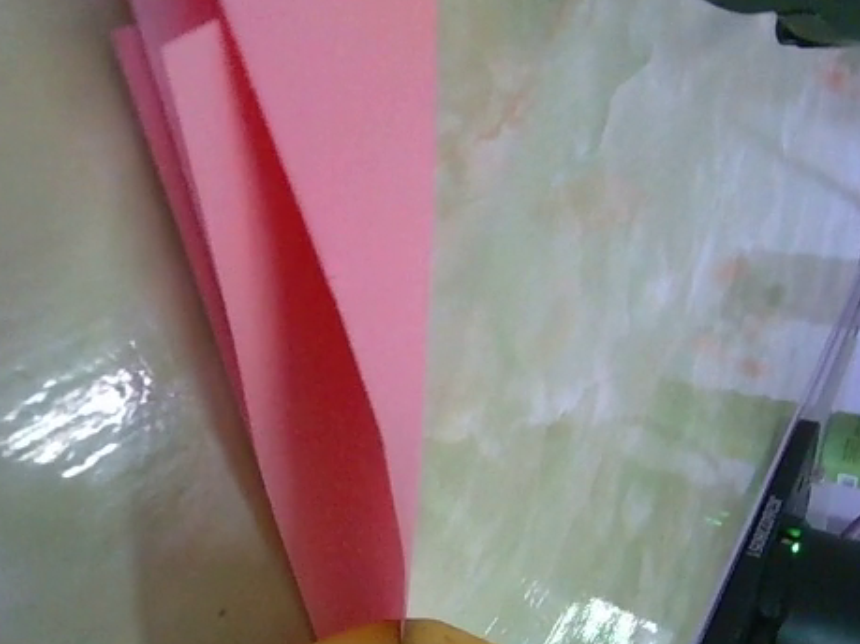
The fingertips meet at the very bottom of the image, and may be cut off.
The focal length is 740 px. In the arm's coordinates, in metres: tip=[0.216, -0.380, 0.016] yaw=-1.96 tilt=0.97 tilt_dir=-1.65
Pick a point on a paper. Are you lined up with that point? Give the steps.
Paper: at (285, 102)
Going straight down, the gripper lands at: (397, 612)
Error right in the image ≈ -0.018 m
Error up in the image ≈ 0.061 m
Image right, in the arm's axes = (cos(yaw), sin(yaw)) = (cos(-1.96), sin(-1.96)) = (-0.379, -0.925)
Image up, in the arm's axes = (-sin(yaw), cos(yaw)) = (0.925, -0.379)
Move = error right * image right + error up * image up = -0.018 * (-0.379, -0.925) + 0.061 * (0.925, -0.379) = (0.063, -0.006) m
New position = tip + move = (0.216, -0.380) + (0.063, -0.006) = (0.279, -0.386) m
Distance to move = sqrt(0.063^2 + (-0.006)^2) = 0.063 m
Lined up (within 0.02 m)? 0.063 >= 0.02, so no
